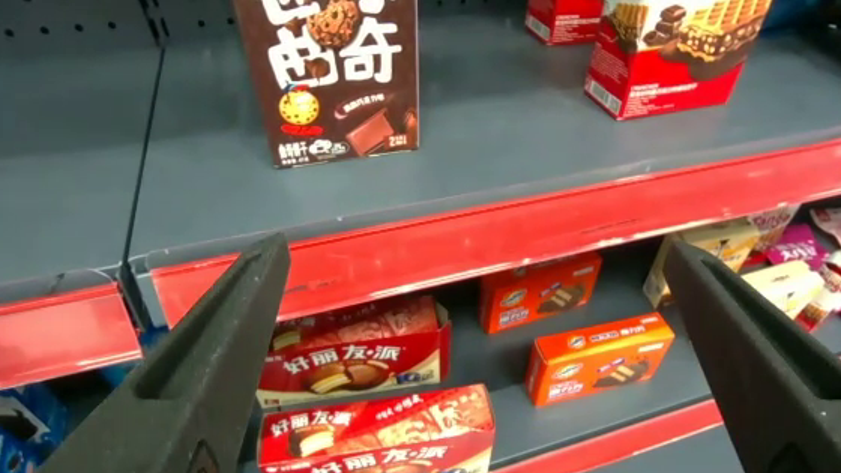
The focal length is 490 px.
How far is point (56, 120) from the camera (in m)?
0.339
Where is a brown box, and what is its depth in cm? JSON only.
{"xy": [329, 44], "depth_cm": 25.7}
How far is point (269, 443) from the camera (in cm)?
49.6
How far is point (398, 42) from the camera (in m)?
0.265
